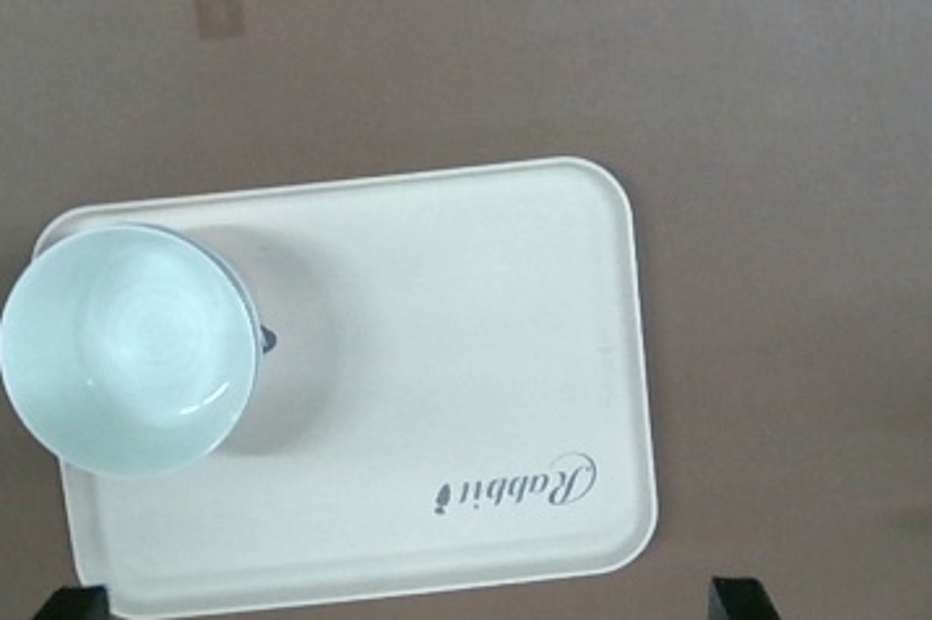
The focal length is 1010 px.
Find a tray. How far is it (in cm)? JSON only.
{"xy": [446, 428], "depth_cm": 53.0}
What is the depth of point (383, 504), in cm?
53.3
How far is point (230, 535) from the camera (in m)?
0.534
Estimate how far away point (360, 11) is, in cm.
51.0
